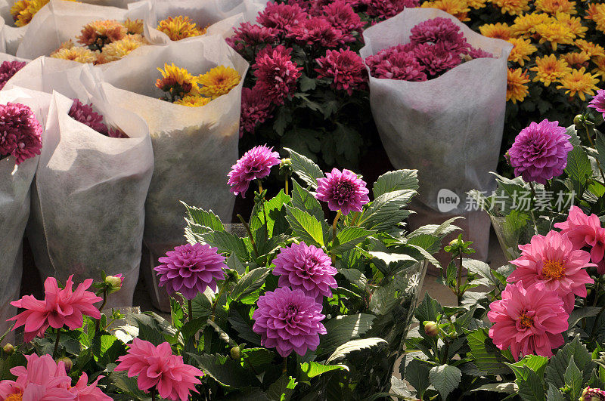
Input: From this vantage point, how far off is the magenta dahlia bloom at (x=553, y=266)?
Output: Its depth is about 105 cm.
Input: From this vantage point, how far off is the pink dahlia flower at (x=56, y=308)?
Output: Its depth is about 103 cm.
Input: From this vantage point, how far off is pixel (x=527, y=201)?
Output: Its depth is about 130 cm.
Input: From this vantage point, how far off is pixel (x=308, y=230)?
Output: Its depth is about 112 cm.
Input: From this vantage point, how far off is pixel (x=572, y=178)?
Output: Its depth is about 131 cm.
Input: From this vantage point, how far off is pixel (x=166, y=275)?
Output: Its depth is about 103 cm.
